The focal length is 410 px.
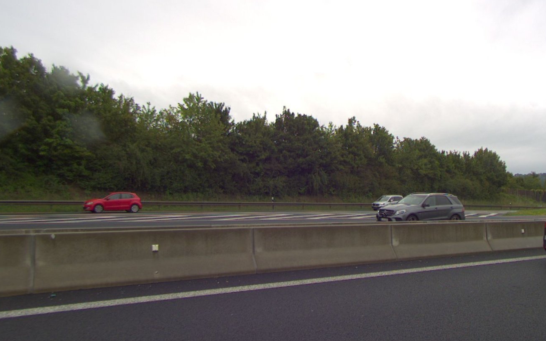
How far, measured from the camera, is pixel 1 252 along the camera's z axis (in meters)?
5.86

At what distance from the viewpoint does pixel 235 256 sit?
24.1ft

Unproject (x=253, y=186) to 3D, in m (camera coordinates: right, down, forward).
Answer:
(-2.15, 1.69, 46.05)

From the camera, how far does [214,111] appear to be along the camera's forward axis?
48477 mm

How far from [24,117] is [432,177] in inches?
2300

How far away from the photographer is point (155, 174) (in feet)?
128

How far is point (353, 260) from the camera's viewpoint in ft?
27.9

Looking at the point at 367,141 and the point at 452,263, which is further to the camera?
the point at 367,141

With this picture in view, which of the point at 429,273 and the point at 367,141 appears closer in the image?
the point at 429,273

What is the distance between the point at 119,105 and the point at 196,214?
2273cm

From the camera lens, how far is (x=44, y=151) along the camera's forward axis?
34431 mm

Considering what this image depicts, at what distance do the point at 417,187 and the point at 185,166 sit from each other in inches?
1600

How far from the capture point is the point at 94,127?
137ft

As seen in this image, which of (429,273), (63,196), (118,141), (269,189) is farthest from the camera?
(269,189)

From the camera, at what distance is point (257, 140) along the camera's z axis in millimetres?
47695

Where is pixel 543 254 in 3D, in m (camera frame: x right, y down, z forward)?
(6.37, 1.89, 9.37)

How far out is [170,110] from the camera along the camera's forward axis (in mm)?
46259

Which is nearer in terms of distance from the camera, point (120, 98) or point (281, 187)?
point (120, 98)

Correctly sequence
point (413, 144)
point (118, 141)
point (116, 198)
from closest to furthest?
point (116, 198)
point (118, 141)
point (413, 144)

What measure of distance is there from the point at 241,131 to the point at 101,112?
49.3 feet

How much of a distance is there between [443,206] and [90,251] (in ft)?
57.7

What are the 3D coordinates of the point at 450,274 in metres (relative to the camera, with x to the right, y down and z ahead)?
(3.28, 1.85, 7.42)

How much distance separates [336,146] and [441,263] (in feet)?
159
